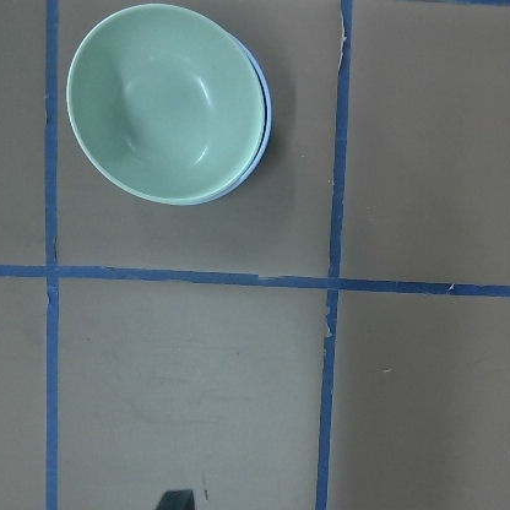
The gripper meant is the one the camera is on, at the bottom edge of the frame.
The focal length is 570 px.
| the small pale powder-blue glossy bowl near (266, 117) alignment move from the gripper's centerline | Left: 5.6 cm; up: 16.2 cm |
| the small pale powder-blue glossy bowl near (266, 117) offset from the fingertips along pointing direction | 29.1 cm |
